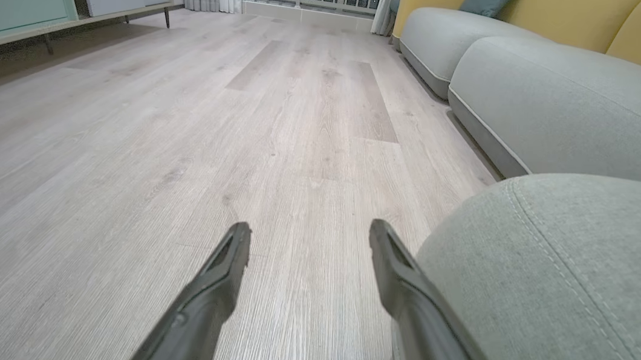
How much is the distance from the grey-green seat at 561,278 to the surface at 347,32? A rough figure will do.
roughly 346 centimeters

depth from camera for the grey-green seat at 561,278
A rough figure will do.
roughly 19 centimeters

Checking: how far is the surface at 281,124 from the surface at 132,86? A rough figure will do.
roughly 70 centimeters

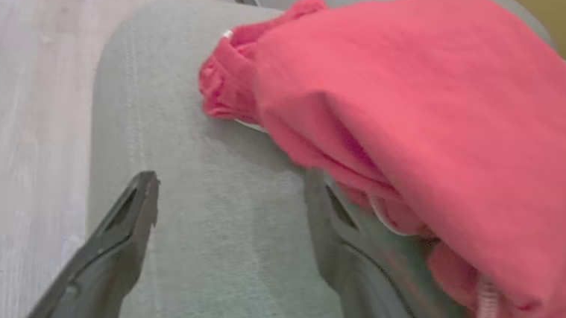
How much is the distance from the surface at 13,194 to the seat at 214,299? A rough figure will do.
roughly 54 centimeters

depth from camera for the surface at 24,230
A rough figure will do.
roughly 53 centimeters

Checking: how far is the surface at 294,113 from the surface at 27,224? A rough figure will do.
roughly 56 centimeters

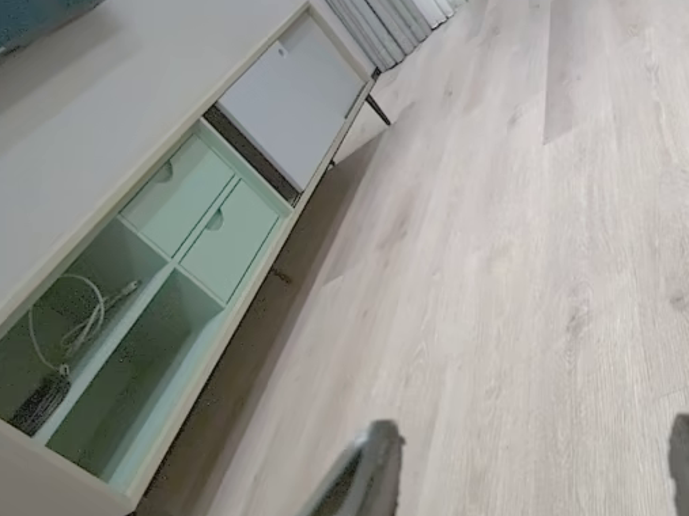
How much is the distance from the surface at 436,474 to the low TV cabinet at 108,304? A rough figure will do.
roughly 99 centimeters

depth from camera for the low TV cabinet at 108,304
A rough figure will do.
roughly 171 centimeters

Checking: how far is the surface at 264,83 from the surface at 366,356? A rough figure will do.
roughly 113 centimeters

